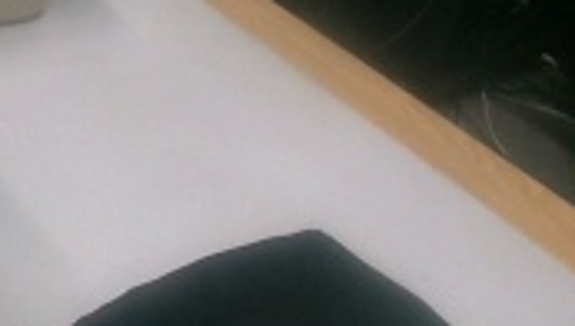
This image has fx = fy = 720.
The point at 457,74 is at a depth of 1854 mm.
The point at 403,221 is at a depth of 424 mm.
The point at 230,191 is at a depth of 404 mm.
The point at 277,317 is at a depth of 252 mm.
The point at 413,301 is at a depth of 276 mm.
